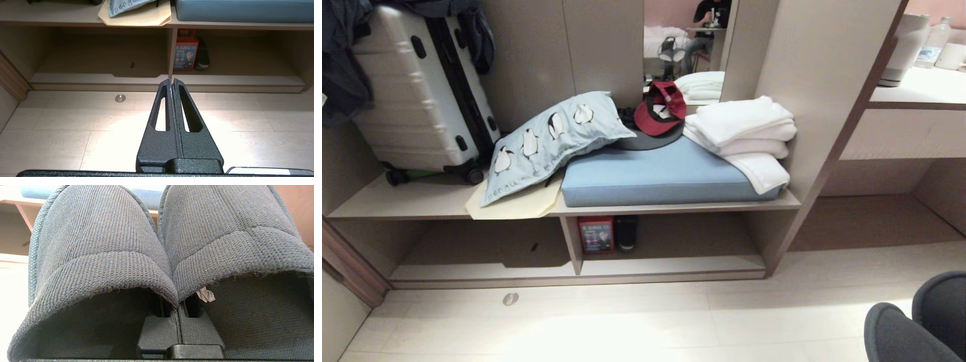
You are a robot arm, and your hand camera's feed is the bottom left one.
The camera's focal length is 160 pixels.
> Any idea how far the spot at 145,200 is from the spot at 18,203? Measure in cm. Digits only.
51.3
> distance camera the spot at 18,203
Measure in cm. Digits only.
63.5
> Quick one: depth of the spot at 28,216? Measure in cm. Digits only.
67.0
